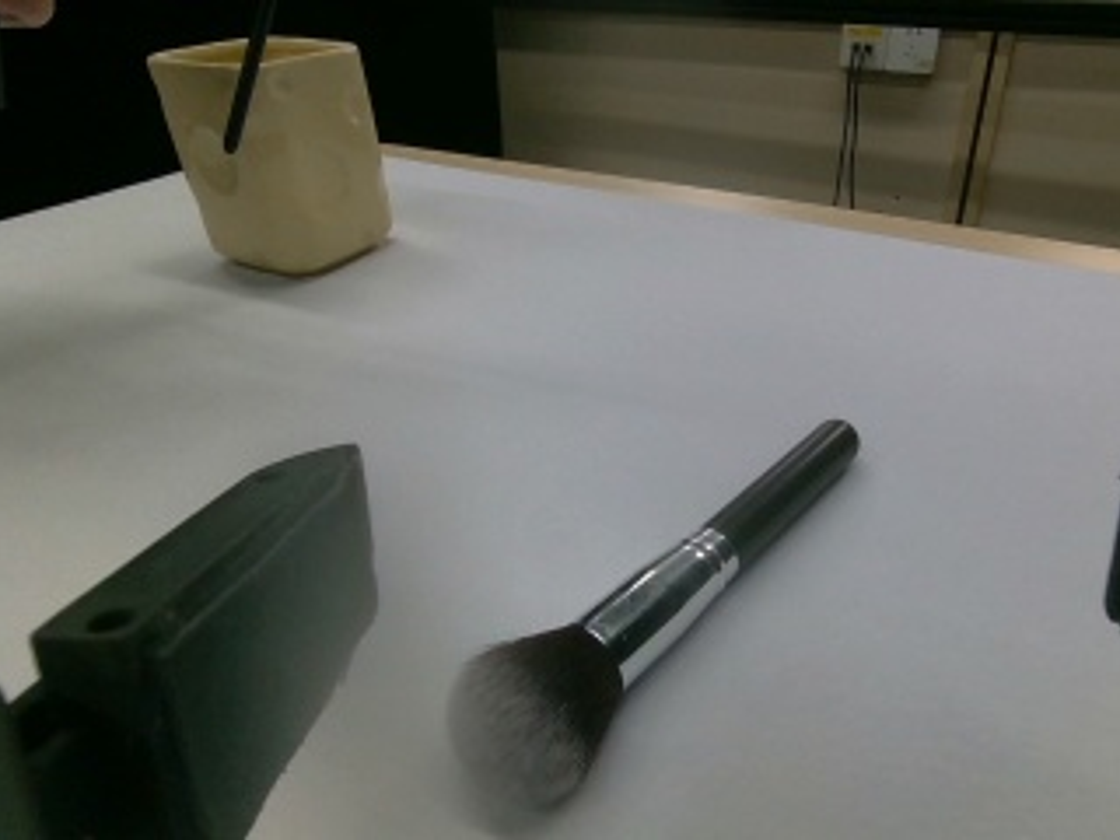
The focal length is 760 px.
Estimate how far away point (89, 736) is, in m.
0.055
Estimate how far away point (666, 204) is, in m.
0.512
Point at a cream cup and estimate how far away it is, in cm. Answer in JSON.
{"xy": [288, 166], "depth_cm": 38.0}
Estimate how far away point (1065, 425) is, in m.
0.289
